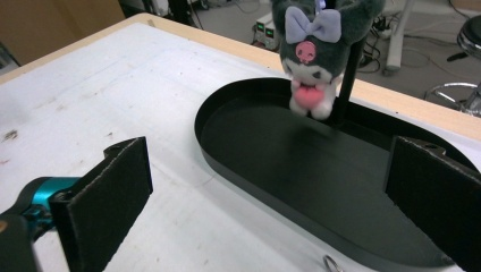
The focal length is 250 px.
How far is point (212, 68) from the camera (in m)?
0.423
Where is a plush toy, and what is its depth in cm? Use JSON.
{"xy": [319, 31], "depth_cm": 19.9}
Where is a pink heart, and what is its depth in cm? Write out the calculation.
Position in the image: (307, 95)
Opposite edges: (296, 91), (318, 101)
Span in pixels = √((318 − 296)² + (101 − 91)²) = 24 px
Real span ≈ 2.3 cm
Distance from the camera = focal length × real span / span in pixels = 250 × 2.3 / 24 = 24.0 cm
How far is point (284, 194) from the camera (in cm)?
25.1
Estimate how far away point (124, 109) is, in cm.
37.2
